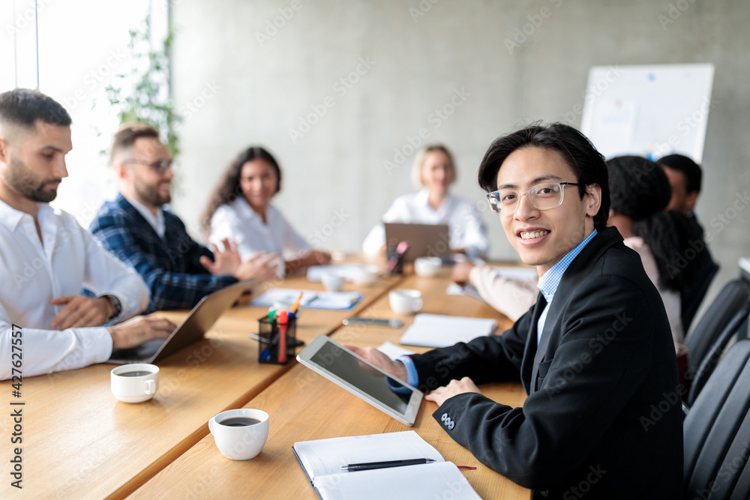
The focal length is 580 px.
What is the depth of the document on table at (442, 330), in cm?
195.0
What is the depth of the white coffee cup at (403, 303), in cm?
218.9
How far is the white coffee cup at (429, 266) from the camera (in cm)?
299.1
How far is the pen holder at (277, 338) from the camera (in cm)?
159.9
